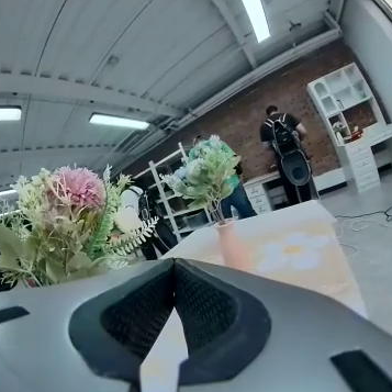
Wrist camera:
Which is nearer to the camera, would you say: the spot at [88, 92] or the vase at [226, 238]?

The vase at [226, 238]

Work out how far the spot at [280, 85] is from the camera's viewpoint. Round it.

About 2.7 metres

does the camera sit more than 6.6 metres from the spot at [279, 95]
(yes/no)

No

Tell me how far into the scene the spot at [315, 143] sits, measured from the camera. Round it.

About 2.7 metres

